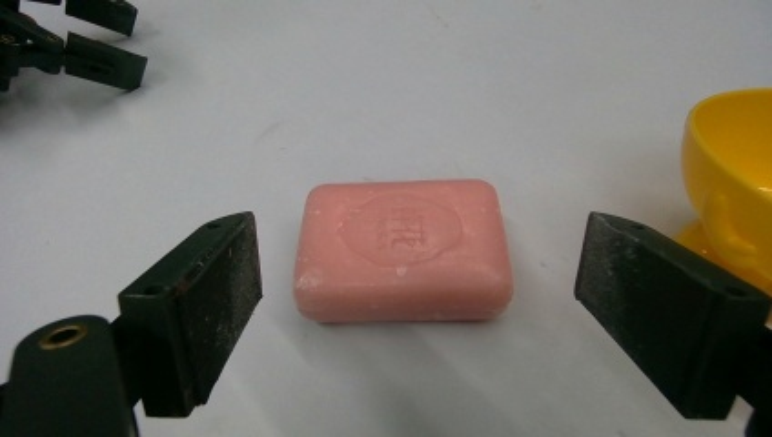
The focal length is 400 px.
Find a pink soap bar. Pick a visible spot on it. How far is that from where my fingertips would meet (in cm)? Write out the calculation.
Where the fingertips would meet: pixel (416, 241), depth ≈ 11.2 cm
Pink soap bar: pixel (403, 259), depth ≈ 13.6 cm
Forward = object depth - fingertip depth = 13.6 - 11.2 = 2.4 cm
Right of the fingertips ≈ -0.3 cm
Down from the fingertips ≈ 0.8 cm
Total distance = √(forward² + right² + down²) = √(2.4² + (-0.3)² + 0.8²) = 2.5 cm
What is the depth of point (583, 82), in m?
0.233
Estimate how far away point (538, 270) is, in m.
0.163
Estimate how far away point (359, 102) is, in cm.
23.5
